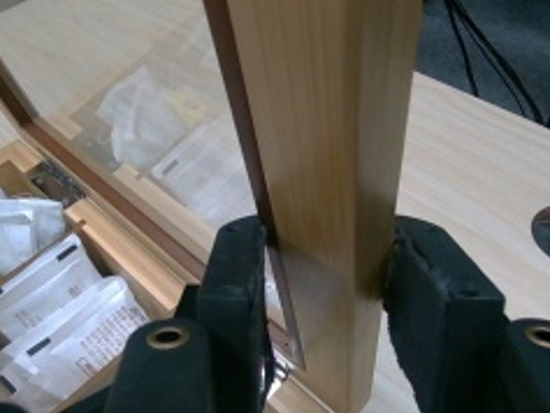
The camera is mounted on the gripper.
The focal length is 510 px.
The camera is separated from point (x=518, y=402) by 0.062m.
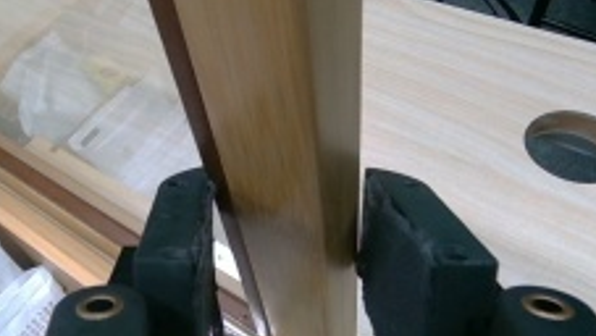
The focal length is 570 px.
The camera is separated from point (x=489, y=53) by 0.361m.
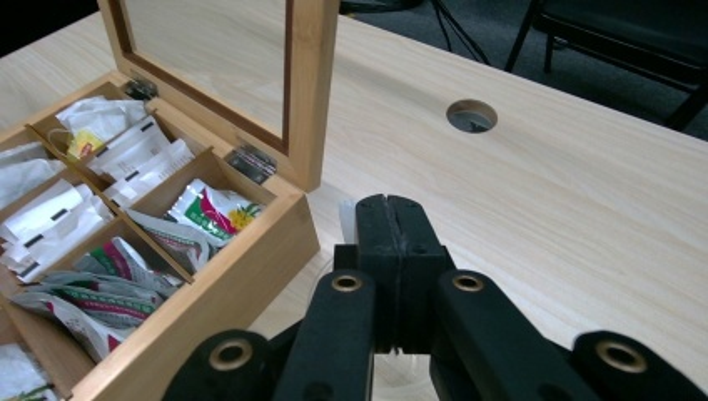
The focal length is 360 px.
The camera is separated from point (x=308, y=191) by 0.227m.
